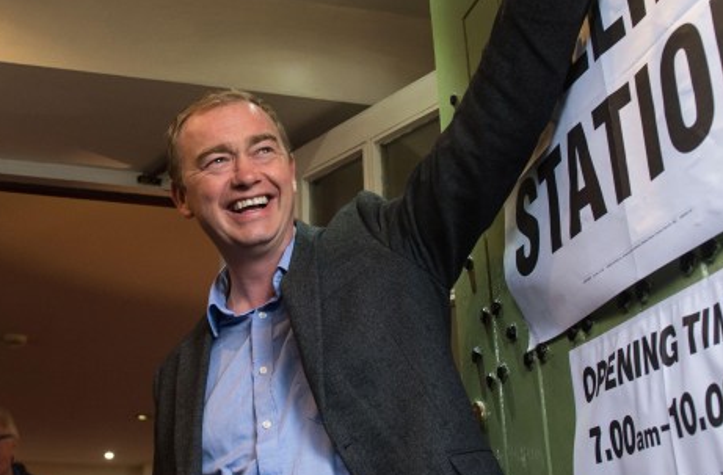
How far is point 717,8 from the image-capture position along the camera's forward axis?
43.2 inches

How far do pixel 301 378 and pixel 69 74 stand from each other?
1.47 m

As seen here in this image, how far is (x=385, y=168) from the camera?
271 centimetres

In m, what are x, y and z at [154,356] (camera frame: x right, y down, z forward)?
(-1.33, 0.76, 6.75)

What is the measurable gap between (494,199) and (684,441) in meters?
0.42

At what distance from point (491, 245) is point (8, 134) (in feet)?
5.93

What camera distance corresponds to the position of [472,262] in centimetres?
178

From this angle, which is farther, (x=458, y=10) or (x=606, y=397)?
(x=458, y=10)

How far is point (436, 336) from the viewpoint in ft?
4.73

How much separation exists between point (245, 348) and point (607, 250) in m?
0.61

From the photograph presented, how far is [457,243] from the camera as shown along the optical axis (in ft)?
4.84

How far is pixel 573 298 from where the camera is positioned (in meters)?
1.39

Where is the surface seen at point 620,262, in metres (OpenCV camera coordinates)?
(0.31, 0.03, 1.27)

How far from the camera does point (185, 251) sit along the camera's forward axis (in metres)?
4.94

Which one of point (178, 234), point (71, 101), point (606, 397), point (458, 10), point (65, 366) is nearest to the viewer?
point (606, 397)

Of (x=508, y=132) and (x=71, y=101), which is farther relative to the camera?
(x=71, y=101)

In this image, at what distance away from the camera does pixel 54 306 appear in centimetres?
570

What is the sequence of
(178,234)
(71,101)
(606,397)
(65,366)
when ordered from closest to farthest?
(606,397), (71,101), (178,234), (65,366)

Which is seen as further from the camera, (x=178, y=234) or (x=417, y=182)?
(x=178, y=234)

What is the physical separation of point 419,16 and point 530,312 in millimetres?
1790

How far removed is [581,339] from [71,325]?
199 inches

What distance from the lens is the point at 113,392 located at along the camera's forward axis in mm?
7713

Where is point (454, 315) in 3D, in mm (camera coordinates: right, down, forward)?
(177, 151, 2055)
